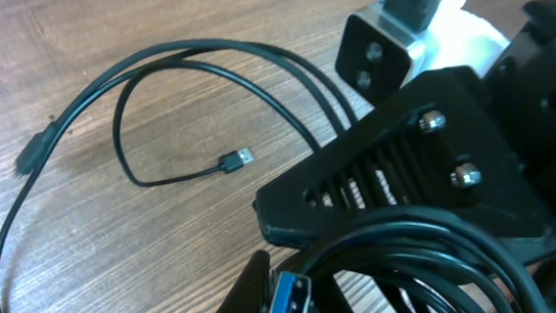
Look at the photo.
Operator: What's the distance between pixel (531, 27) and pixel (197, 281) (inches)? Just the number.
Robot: 9.5
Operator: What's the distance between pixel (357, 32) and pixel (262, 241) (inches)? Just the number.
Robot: 7.0
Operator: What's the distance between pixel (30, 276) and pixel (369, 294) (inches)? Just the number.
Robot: 10.2
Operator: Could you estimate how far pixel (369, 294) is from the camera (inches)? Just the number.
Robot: 11.8
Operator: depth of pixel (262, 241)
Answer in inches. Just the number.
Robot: 10.6
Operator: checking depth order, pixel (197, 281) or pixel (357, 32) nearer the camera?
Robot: pixel (357, 32)
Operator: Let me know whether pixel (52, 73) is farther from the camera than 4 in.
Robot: Yep
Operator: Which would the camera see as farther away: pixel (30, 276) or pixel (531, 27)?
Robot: pixel (30, 276)
